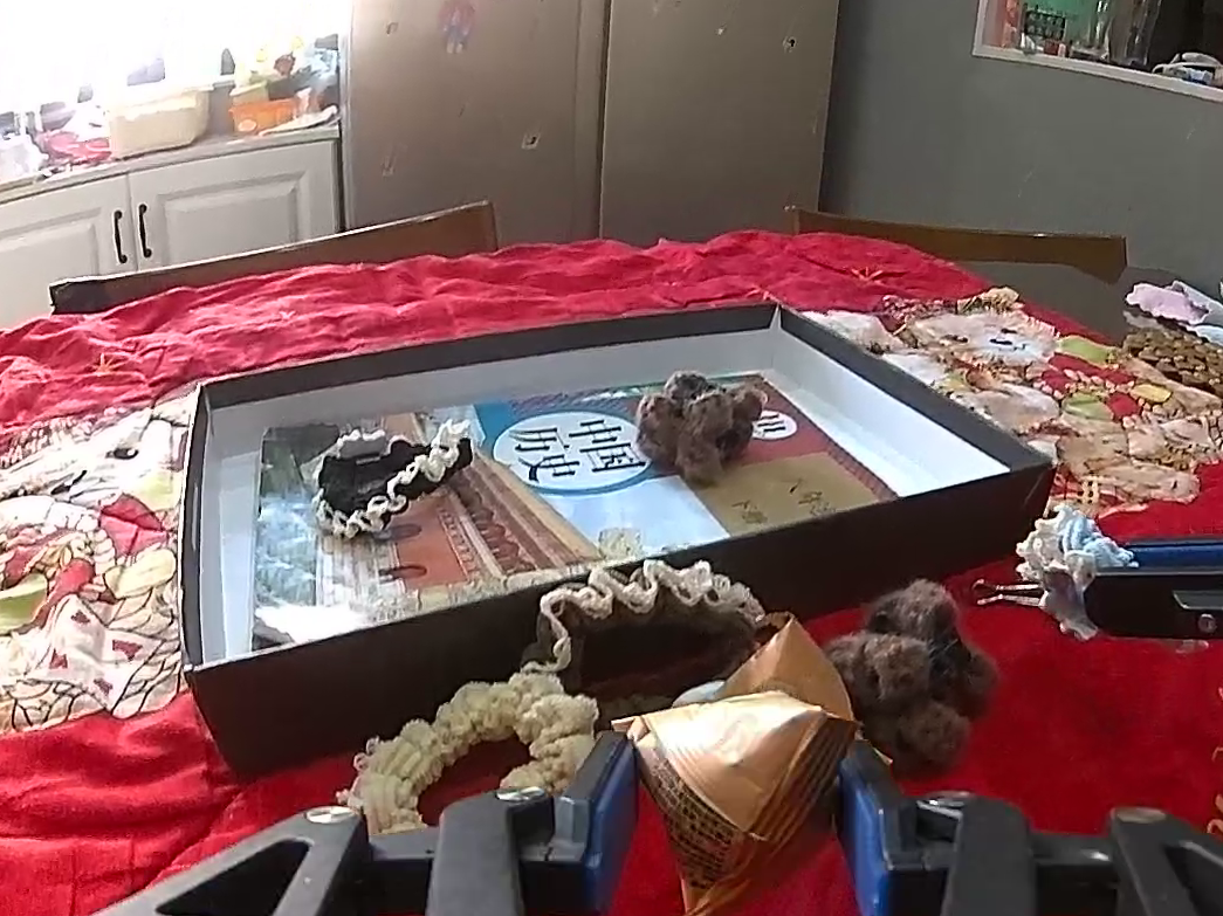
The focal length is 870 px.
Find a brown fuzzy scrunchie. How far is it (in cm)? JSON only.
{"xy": [698, 425], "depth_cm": 35.9}
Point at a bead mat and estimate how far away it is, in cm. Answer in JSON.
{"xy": [1201, 366], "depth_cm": 63.4}
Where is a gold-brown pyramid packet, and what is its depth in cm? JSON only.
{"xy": [744, 776], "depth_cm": 13.4}
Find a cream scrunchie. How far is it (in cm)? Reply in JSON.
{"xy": [475, 735], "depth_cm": 22.0}
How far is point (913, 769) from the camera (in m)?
0.241
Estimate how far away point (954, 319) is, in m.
0.618
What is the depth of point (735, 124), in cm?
150.8
